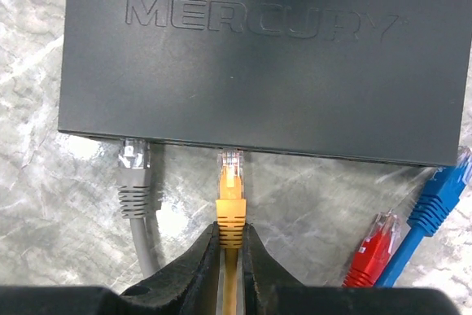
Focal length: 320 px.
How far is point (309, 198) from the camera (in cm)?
15.1
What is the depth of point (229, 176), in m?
0.14
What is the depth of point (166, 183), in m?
0.15
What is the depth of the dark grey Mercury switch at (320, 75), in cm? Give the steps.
Real size ≈ 15.9 cm
Edge pixels: (62, 61), (465, 84)
Apparent size = √((465 − 62)² + (84 − 61)²) = 404 px
Distance = focal length × real size / apparent size = 320 × 15.9 / 404 = 12.6 cm
